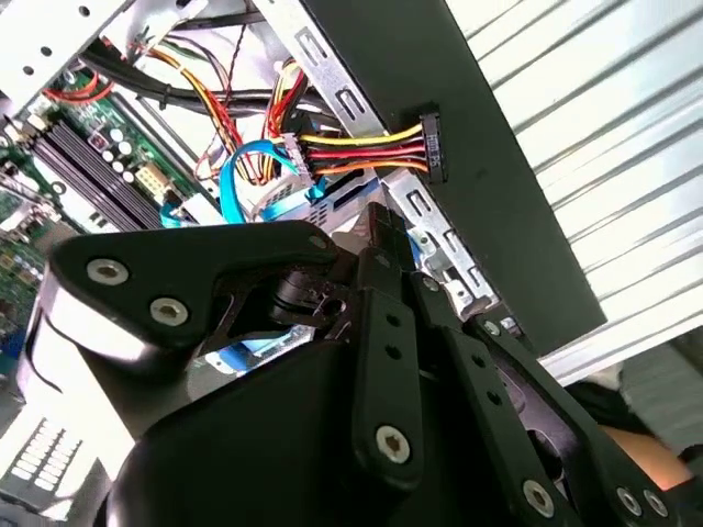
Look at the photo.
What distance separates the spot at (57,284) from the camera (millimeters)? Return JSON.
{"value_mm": 67}
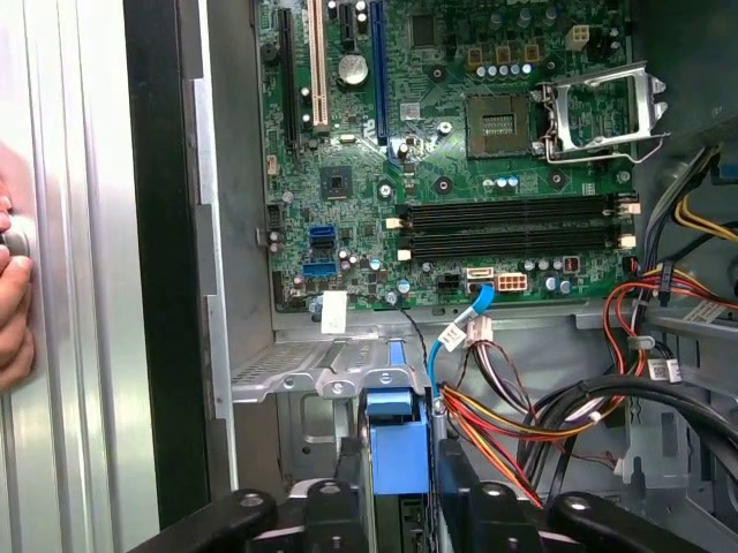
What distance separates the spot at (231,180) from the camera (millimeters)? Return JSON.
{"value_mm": 249}
